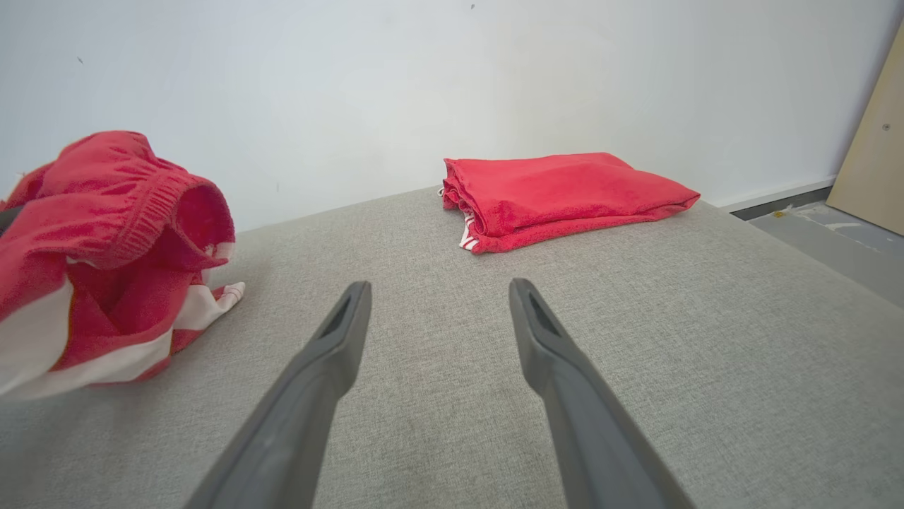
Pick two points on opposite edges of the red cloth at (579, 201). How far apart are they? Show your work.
Actual span: about 23.3 cm
Opposite edges: (444, 207), (699, 196)
Span in the image = sqrt((699 - 444)^2 + (207 - 196)^2) = 255 px
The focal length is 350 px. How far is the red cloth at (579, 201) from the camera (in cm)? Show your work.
Distance = focal length * actual span / span in the image = 350 * 23.3 / 255 = 32.0 cm
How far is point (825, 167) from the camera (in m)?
0.782
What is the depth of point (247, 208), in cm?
60.0
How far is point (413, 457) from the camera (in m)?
0.170
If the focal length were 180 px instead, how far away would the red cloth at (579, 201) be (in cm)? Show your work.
Distance = focal length * actual span / span in the image = 180 * 23.3 / 255 = 16.4 cm
